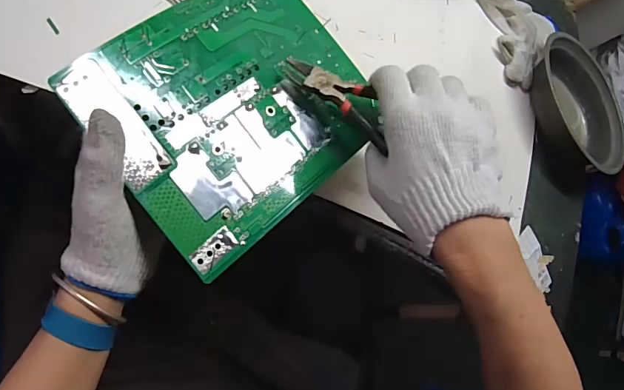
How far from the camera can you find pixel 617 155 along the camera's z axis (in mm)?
519

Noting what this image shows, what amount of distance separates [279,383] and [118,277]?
259mm

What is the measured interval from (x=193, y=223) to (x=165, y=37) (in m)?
0.133

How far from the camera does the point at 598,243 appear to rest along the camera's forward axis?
4.292 feet

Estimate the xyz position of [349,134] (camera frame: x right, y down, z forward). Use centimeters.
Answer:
(2.9, -4.6, 34.5)

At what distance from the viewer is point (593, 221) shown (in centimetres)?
129.8

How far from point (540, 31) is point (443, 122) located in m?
0.420

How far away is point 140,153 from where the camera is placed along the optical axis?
10.63 inches

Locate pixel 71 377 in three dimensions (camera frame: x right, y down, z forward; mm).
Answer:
(-161, 122, 258)

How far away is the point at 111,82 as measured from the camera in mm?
270

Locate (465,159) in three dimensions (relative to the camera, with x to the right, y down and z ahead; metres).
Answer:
(0.096, -0.024, 0.273)

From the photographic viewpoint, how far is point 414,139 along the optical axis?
275mm

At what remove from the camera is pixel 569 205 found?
21.18 inches

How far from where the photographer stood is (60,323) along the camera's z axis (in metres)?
0.263

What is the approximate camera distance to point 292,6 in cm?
35.1
